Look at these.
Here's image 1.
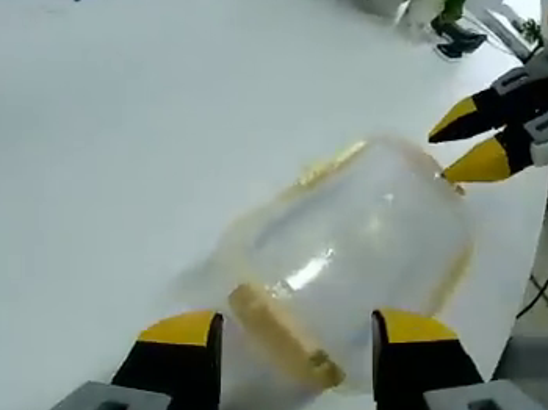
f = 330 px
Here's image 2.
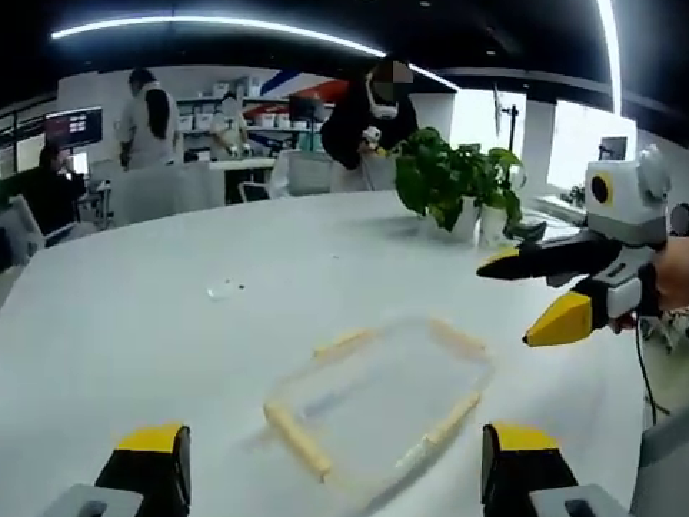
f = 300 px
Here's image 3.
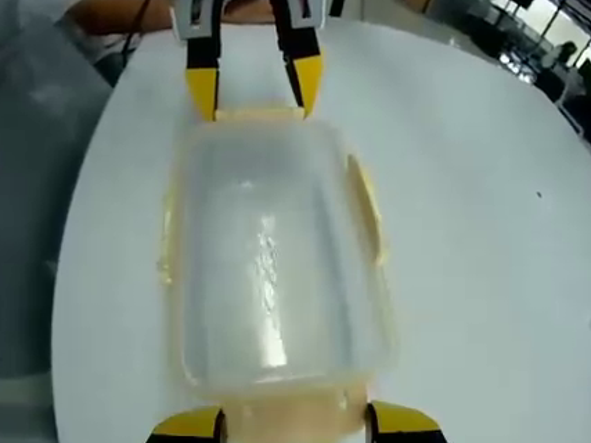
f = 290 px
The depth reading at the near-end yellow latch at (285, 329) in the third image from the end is 127 mm.
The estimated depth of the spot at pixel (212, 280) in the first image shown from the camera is 209 mm.
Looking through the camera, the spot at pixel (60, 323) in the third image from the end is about 156 mm away.
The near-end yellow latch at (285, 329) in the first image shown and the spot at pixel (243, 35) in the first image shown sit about 349 mm from each other.
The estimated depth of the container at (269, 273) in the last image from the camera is 214 mm.
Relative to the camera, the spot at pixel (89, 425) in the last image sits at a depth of 134 mm.
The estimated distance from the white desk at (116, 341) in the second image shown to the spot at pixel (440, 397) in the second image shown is 395 mm.
